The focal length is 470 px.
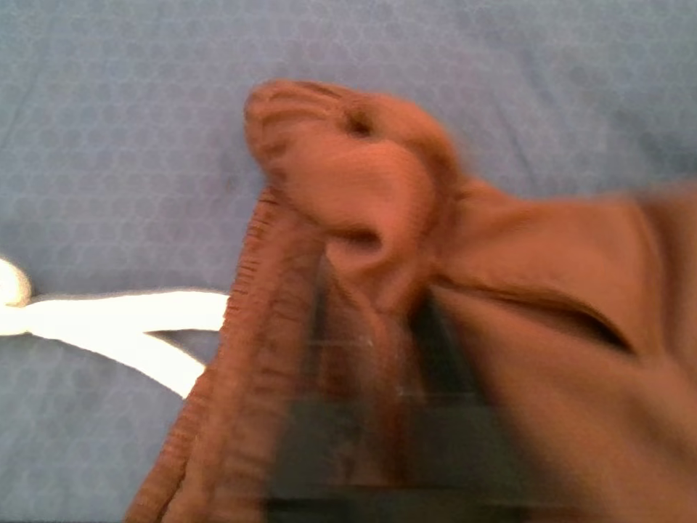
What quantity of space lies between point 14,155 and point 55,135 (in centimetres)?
1.4

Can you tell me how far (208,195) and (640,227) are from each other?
129 mm

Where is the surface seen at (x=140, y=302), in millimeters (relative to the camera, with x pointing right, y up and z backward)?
(-56, -11, -121)

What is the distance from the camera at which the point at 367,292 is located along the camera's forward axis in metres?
0.115

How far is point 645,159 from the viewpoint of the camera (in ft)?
0.549

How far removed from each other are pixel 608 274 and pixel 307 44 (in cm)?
11.8

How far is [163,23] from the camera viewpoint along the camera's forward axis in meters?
0.149

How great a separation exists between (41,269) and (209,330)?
0.060 meters

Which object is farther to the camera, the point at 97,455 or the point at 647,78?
the point at 647,78

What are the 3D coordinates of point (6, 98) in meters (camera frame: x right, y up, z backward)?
(-0.109, 0.052, -0.140)

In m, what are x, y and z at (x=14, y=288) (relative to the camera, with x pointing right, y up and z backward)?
(-0.093, -0.008, -0.123)

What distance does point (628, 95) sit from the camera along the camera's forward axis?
166 millimetres

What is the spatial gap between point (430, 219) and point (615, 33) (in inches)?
4.33

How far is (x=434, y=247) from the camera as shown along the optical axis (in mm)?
126

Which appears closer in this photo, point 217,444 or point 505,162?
point 217,444

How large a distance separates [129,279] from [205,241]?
2.6 centimetres

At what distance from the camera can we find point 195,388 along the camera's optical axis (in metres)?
0.118

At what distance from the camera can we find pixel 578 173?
16.4 cm

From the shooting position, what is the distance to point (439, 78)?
0.527 feet

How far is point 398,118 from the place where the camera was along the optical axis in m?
0.123
